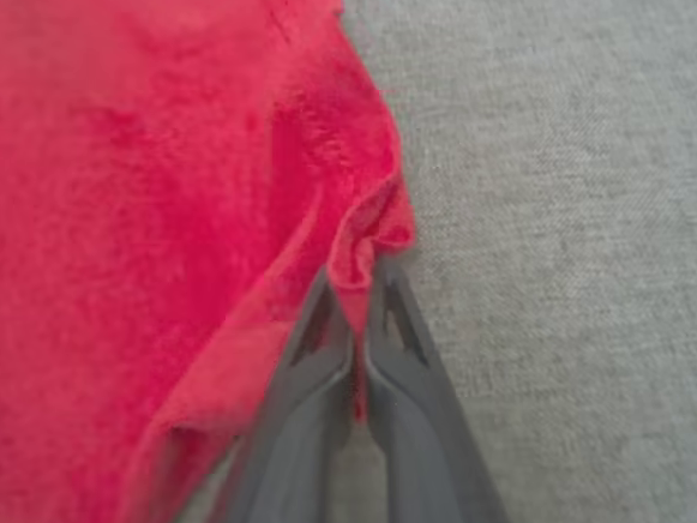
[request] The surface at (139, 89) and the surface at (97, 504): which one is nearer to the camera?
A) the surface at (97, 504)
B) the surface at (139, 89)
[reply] A
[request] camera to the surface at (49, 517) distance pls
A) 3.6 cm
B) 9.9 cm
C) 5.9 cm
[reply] B
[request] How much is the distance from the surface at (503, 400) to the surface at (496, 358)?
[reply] 0.8 cm
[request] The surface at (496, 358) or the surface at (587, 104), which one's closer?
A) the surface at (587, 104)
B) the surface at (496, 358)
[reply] B
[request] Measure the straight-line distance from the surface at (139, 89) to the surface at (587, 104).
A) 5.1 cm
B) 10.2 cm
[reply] B
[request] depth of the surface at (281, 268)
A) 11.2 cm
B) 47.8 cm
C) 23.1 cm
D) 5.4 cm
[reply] A
